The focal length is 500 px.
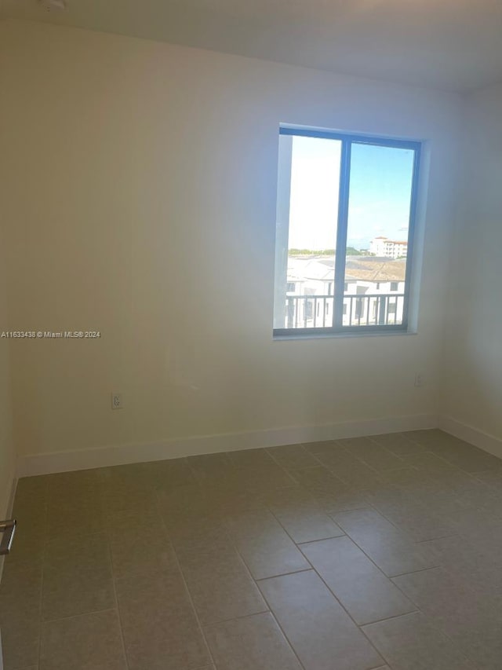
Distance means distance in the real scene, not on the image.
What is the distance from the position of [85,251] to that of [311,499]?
201 centimetres

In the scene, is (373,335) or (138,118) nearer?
(138,118)

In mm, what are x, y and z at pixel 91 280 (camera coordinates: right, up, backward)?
(-992, 336, -3113)

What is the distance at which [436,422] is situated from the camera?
424 centimetres

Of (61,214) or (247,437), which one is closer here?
(61,214)

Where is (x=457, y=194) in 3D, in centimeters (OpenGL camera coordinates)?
(164, 111, -397)

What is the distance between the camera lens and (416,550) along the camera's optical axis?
8.05 feet

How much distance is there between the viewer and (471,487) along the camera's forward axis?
3143 mm

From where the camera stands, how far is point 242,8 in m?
2.49

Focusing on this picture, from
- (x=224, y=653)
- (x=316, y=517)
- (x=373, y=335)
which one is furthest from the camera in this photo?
(x=373, y=335)

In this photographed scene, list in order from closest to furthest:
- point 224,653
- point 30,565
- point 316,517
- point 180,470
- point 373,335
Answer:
1. point 224,653
2. point 30,565
3. point 316,517
4. point 180,470
5. point 373,335

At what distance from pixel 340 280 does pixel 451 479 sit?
5.25ft

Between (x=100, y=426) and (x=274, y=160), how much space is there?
213 cm

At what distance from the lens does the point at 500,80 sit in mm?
3496

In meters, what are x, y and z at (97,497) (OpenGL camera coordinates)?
(-0.88, -0.94, -2.89)

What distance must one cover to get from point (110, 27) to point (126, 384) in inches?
83.2

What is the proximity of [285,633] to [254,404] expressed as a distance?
6.06ft

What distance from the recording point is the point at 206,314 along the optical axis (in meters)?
3.41

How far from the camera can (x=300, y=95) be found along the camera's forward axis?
3.40m

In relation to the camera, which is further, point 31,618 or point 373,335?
point 373,335

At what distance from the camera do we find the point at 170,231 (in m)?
3.24

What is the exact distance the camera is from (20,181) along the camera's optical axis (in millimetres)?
2895

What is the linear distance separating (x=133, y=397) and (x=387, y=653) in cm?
211
